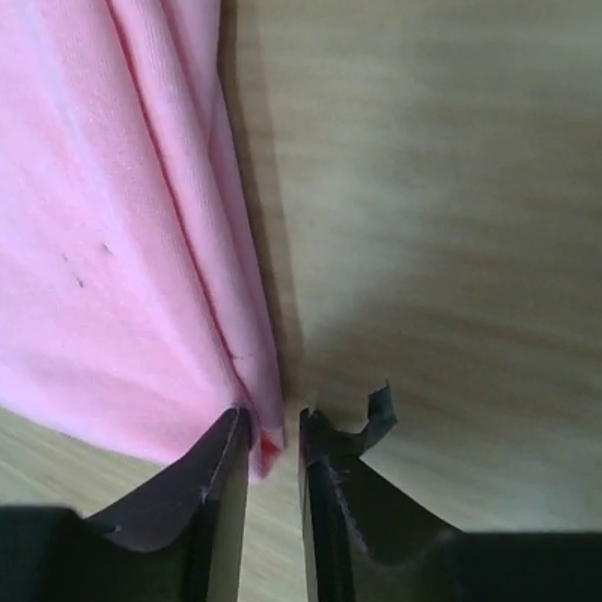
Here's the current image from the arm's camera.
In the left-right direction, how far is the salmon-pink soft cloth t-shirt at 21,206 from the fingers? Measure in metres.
left: 0.068
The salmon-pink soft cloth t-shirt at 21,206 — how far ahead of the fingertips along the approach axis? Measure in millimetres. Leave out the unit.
49
